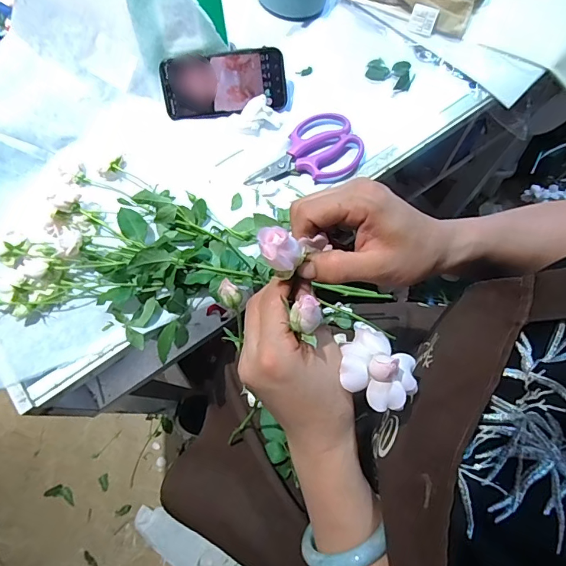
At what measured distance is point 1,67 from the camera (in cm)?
54.4

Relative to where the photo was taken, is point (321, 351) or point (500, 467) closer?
point (500, 467)

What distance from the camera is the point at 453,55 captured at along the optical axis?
1.957 ft

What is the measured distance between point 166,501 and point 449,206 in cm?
109.8

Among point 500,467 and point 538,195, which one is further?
point 538,195

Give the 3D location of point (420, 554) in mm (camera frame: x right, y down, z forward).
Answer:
(73, 144, 227)

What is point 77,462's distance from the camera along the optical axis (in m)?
1.15

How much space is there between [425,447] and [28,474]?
48.95 inches

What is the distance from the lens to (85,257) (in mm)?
489

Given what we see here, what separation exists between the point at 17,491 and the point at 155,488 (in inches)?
14.46

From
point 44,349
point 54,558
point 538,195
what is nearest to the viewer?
point 44,349

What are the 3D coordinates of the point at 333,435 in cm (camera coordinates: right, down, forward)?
(3.2, 9.7, 27.0)

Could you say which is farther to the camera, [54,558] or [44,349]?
[54,558]

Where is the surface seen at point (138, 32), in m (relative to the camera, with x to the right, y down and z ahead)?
(-0.179, -0.310, 0.530)

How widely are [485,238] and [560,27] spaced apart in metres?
0.57

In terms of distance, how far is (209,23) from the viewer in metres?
0.53

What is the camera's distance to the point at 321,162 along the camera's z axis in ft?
1.80

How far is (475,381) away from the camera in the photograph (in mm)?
246

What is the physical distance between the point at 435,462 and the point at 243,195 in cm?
39.3

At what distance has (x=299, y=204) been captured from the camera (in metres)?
0.28

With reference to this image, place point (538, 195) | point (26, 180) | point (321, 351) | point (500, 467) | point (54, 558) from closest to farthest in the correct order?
1. point (500, 467)
2. point (321, 351)
3. point (26, 180)
4. point (538, 195)
5. point (54, 558)

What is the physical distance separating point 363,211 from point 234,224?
0.965 feet

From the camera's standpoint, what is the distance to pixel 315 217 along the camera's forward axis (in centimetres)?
26.6
